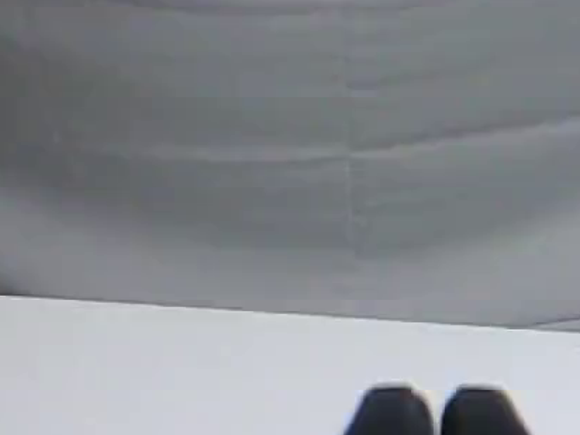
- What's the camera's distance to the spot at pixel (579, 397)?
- 666 millimeters.
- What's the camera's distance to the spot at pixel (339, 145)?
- 1274 millimeters.
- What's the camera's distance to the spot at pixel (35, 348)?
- 707 millimeters.
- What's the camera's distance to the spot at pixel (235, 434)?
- 628 millimeters.
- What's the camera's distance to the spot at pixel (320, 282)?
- 1354 millimeters.
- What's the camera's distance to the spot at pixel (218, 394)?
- 663 millimeters.
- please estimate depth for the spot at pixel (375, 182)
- 1289 millimeters.
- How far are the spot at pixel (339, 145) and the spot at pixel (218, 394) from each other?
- 638 millimeters.
